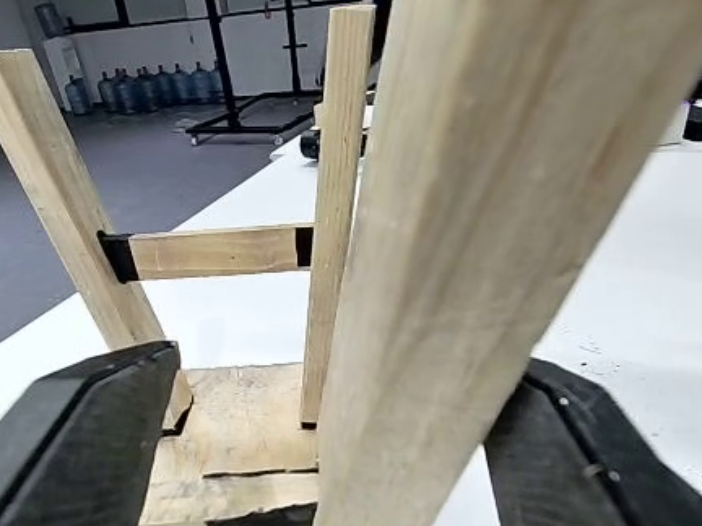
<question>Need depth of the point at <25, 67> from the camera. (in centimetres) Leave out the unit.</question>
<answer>19.2</answer>
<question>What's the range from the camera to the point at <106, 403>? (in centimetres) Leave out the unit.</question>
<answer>6.9</answer>
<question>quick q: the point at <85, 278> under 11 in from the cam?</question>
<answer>yes</answer>
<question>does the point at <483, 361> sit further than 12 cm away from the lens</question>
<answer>no</answer>
